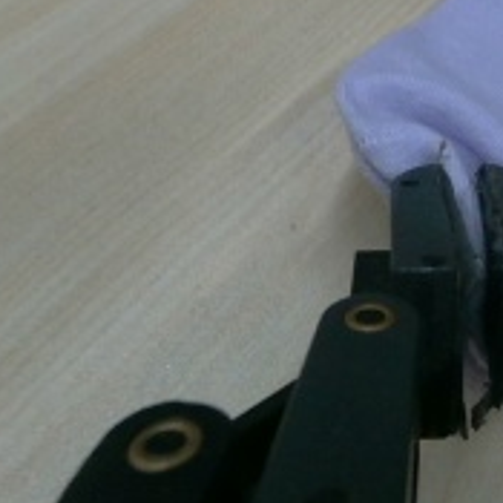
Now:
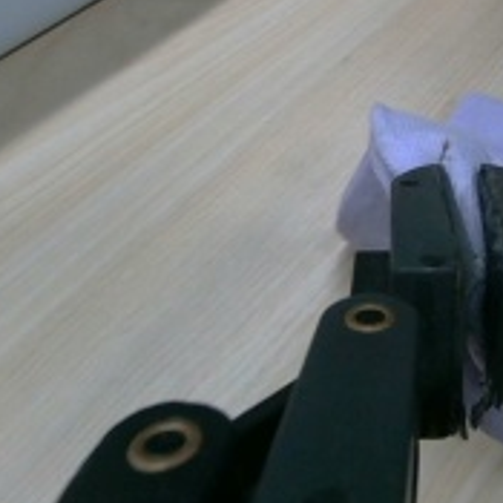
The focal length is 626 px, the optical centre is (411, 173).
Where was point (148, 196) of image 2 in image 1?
[113, 21]
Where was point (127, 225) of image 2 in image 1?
[88, 51]
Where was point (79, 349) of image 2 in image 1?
[24, 184]
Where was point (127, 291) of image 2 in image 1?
[86, 123]
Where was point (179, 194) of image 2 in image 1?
[151, 19]
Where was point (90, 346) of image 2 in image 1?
[38, 182]
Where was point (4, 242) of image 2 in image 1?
out of view
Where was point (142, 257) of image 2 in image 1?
[104, 86]
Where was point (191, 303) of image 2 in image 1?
[163, 139]
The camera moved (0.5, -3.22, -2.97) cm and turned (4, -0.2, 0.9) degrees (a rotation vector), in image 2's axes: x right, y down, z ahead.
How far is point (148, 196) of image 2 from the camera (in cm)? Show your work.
Same point in image 1: (113, 21)
Lens distortion: small
With the camera's turn undone = (113, 21) rotated by (-4, 0.2, -0.9) degrees = (118, 71)
Disparity in y = 71 - 196 = -125 px
Pixels from centre = 71 - 173 = -102 px
Depth = (focal length · move down - pixels from centre · move ahead) / disparity = (626 · (-3.22) - (-102) · (-2.97)) / (-125) = (-2015.72 - 302.94) / (-125) = -2318.66 / (-125) = 18.5 cm
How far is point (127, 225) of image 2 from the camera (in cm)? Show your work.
Same point in image 1: (88, 51)
Lens distortion: small
With the camera's turn undone = (88, 51) rotated by (-4, 0.2, -0.9) degrees = (93, 101)
Disparity in y = 101 - 225 = -124 px
Pixels from centre = 101 - 173 = -72 px
Depth = (focal length · move down - pixels from centre · move ahead) / disparity = (626 · (-3.22) - (-72) · (-2.97)) / (-124) = (-2015.72 - 213.84) / (-124) = -2229.56 / (-124) = 18.0 cm
